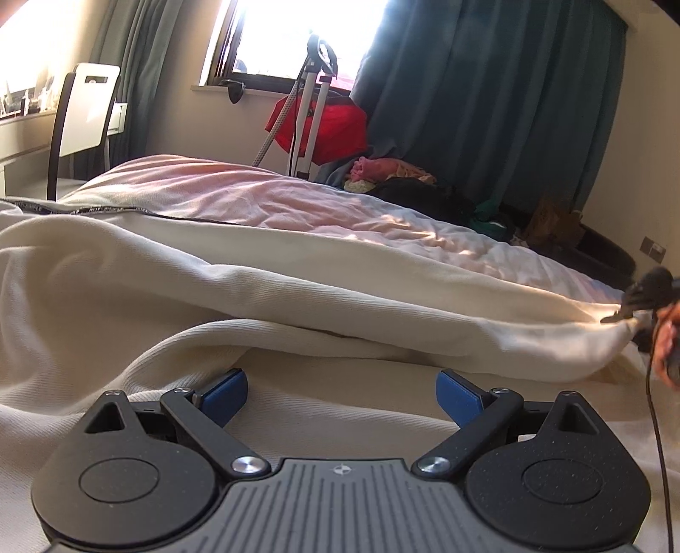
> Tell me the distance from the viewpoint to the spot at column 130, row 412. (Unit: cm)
About 7.3 cm.
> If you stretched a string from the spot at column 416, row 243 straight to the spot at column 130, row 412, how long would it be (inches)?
About 17.1 in.
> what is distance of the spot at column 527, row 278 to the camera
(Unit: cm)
About 47.9 cm.
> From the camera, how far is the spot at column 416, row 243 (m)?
About 0.457 m.
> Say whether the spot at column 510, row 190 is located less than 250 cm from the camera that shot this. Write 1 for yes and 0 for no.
1
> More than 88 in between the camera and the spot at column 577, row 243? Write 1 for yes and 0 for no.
0
